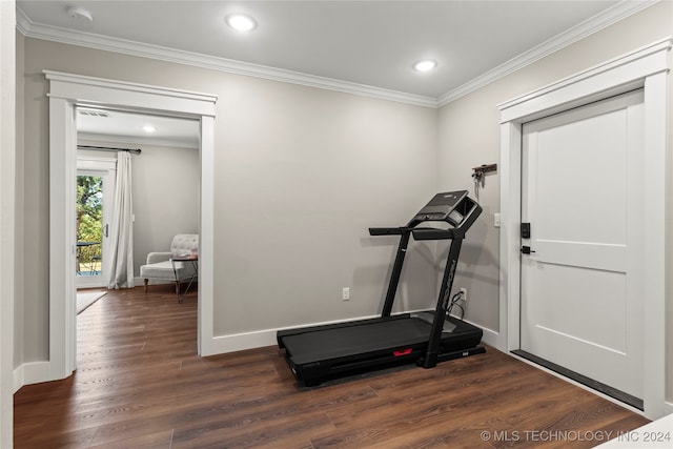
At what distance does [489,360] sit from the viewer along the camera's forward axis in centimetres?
264

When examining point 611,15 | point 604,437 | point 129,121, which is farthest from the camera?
point 129,121

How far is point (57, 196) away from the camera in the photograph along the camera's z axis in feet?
7.47

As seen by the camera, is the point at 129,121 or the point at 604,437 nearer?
the point at 604,437

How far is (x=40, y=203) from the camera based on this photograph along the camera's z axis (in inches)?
88.8

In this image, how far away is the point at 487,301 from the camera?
2980 mm

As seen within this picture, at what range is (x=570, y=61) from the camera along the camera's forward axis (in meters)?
2.30

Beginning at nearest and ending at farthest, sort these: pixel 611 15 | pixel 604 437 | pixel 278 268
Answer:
pixel 604 437 < pixel 611 15 < pixel 278 268

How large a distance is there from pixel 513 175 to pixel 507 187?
0.12 m

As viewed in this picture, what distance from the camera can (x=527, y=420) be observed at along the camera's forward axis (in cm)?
184

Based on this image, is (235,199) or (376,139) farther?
(376,139)

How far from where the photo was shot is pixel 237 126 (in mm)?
2789

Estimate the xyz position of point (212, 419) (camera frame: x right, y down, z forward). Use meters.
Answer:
(-0.72, 1.14, 1.86)

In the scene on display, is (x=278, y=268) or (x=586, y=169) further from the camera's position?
(x=278, y=268)

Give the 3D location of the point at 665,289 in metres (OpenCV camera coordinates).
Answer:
(1.88, 0.37, 1.82)

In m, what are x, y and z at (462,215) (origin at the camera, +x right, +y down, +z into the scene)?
(1.10, -0.08, 2.79)

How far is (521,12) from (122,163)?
5.91 metres

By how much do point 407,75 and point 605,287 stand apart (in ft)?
7.62

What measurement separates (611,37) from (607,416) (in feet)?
7.78

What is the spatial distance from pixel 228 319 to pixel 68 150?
177cm

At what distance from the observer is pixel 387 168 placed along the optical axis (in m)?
3.38

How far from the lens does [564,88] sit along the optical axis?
232 cm

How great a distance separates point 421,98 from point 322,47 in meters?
1.42
